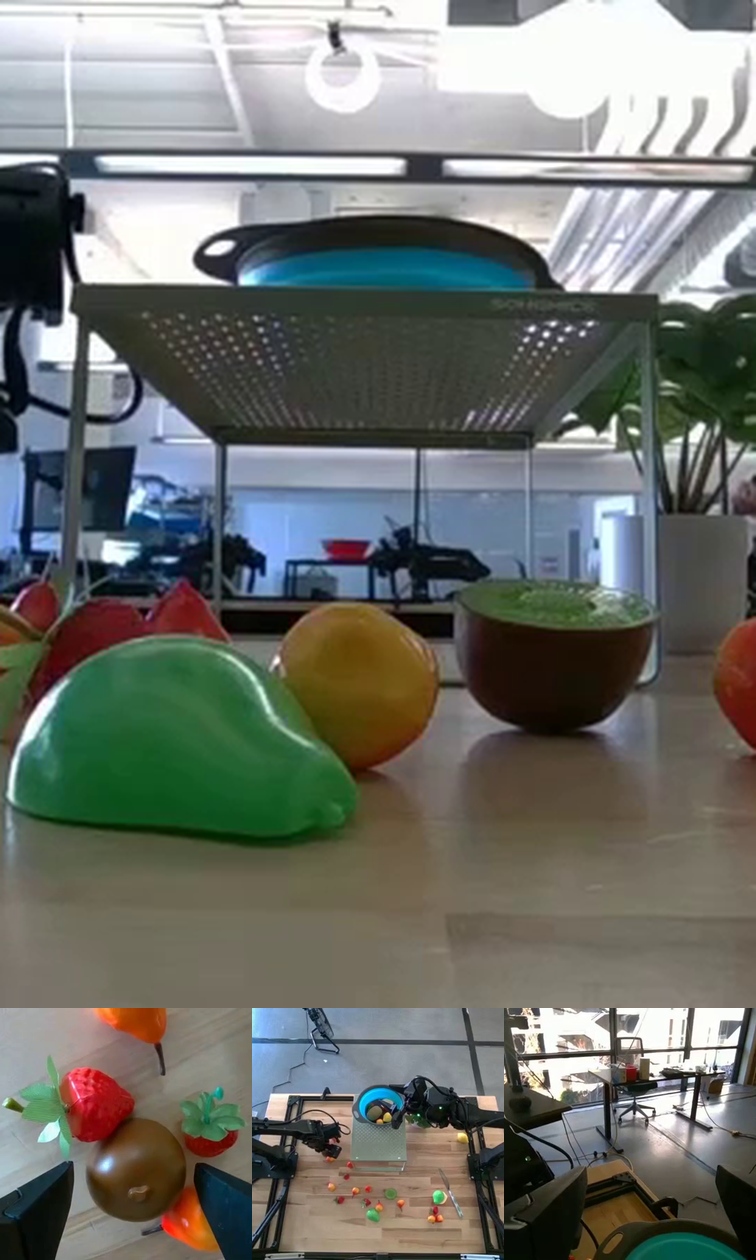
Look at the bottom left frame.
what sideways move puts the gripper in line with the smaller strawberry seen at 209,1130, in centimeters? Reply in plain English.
Compared with the fingertips, the smaller strawberry seen at 209,1130 sits off to the side by 3.3 cm to the right.
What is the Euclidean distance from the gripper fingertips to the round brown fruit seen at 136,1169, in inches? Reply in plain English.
From the end effector fingertips to the round brown fruit seen at 136,1169 it is 0.6 in.
